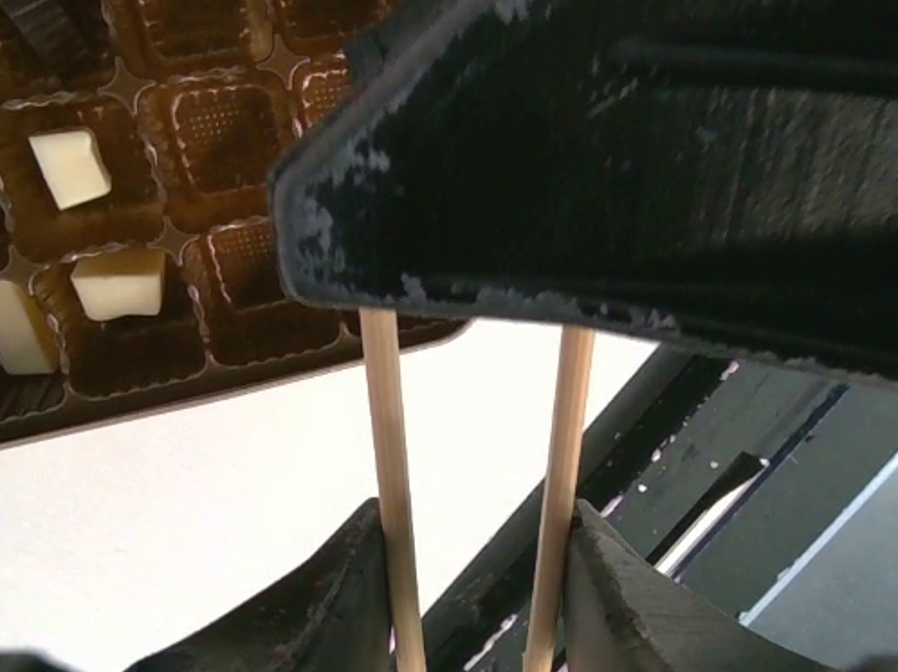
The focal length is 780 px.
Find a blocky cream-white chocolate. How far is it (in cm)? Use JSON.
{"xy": [118, 280], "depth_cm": 24.4}
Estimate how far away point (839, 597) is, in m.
0.442
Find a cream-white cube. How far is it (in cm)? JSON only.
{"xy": [74, 173], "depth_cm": 22.4}
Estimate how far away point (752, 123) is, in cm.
6.3
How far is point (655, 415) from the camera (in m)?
0.362
